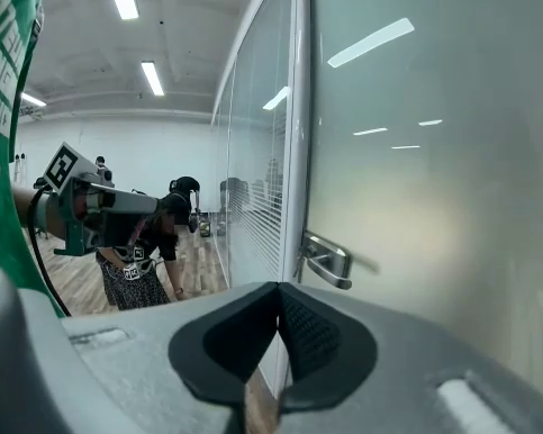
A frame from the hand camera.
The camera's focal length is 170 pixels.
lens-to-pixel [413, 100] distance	0.6 feet
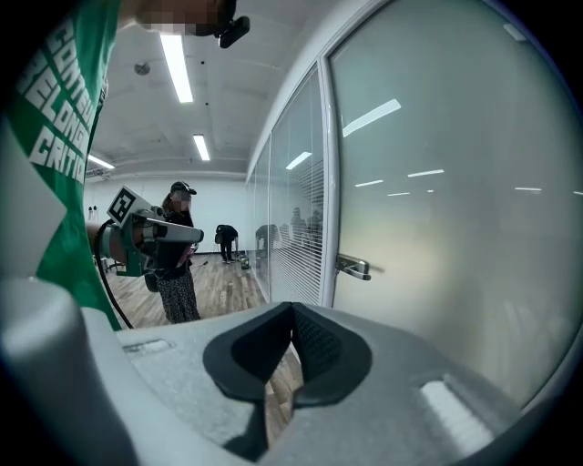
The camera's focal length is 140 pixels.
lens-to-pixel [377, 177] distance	1.4 feet
